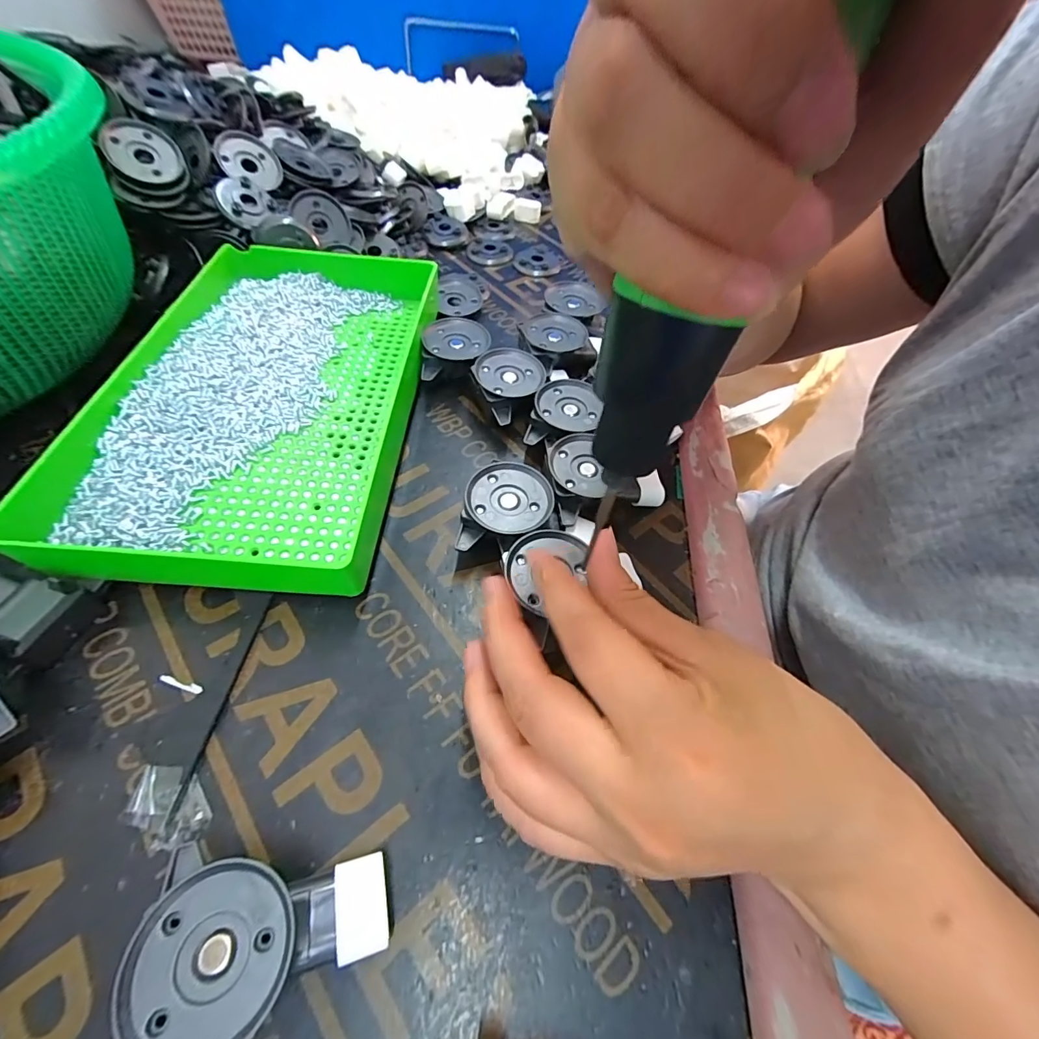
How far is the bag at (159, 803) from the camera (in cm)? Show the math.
Edges: (150, 765), (151, 854)
True size: about 3.3 cm
Apparent size = sqrt((151 - 150)^2 + (854 - 765)^2) = 89 px
Focal length: about 450 px
Distance from the camera = focal length * true size / apparent size = 450 * 3.3 / 89 = 16.7 cm
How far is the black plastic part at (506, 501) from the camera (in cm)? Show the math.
Edges: (463, 505), (555, 505)
True size: about 4.7 cm
Apparent size = 555 - 463 = 92 px
Distance from the camera = focal length * true size / apparent size = 450 * 4.7 / 92 = 23.0 cm
